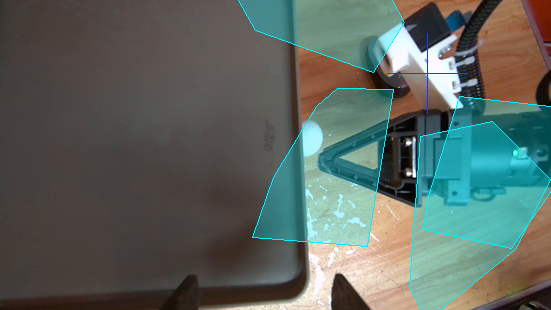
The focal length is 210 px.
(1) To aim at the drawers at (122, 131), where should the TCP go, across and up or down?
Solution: 8.4cm to the left, 4.9cm up
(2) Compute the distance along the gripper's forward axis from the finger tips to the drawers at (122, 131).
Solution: around 5.9cm
